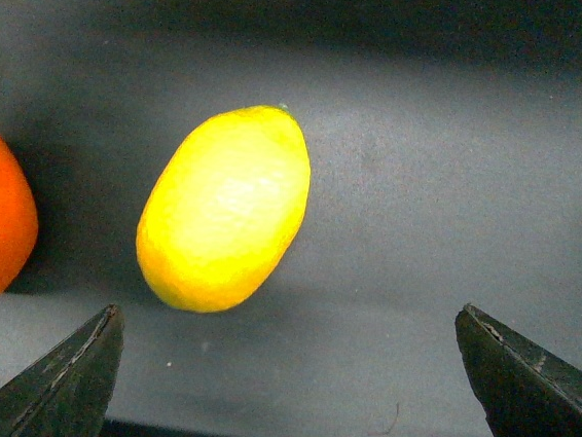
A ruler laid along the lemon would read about 8.2 centimetres.
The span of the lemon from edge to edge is 5.1 centimetres.
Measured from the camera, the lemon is 13.0 centimetres away.
